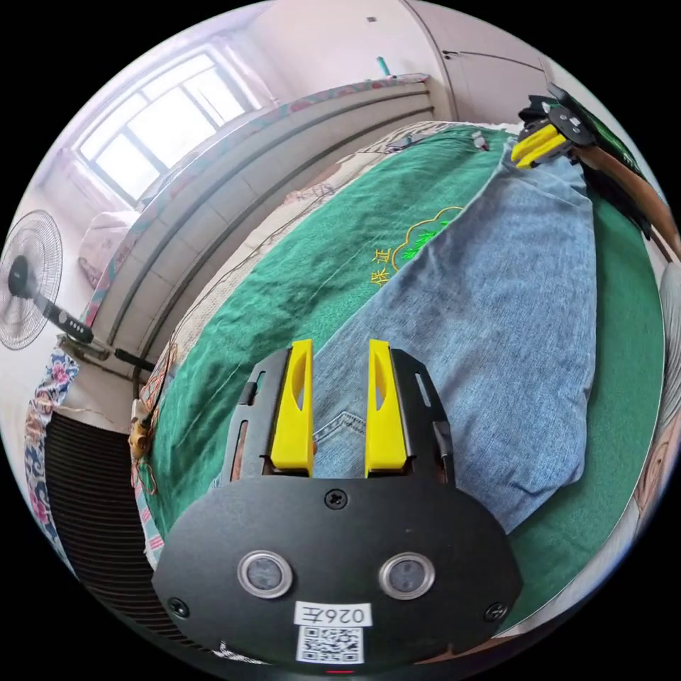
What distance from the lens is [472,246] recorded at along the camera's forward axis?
9.15 inches

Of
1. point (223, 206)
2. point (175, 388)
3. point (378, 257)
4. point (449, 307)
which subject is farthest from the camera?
point (223, 206)

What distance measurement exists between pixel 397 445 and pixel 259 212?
134.6cm

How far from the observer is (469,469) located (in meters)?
0.140

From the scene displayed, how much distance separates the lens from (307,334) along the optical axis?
0.972 ft

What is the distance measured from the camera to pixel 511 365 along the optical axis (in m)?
0.170

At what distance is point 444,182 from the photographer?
31.2cm

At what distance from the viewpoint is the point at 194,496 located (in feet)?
0.878

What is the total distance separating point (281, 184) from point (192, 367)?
3.955 ft

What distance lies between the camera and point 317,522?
4.1 centimetres

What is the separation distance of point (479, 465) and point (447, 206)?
0.401m

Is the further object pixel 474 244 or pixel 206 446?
pixel 206 446

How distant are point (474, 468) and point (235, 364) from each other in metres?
0.364

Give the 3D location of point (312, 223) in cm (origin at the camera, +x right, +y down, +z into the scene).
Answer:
(-6.2, -25.7, 37.1)

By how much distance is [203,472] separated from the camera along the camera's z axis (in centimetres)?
27.9

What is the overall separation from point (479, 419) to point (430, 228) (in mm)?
293

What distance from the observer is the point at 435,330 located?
0.217 metres

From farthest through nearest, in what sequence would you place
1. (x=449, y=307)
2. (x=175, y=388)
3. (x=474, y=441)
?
1. (x=175, y=388)
2. (x=449, y=307)
3. (x=474, y=441)

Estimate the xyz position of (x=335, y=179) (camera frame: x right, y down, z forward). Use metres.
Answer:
(-0.019, -0.508, 0.485)

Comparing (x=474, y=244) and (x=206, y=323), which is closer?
(x=474, y=244)

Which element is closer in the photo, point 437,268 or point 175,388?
point 437,268

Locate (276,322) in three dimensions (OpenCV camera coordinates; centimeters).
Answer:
(-10.8, -4.0, 31.7)

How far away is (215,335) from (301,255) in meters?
0.231
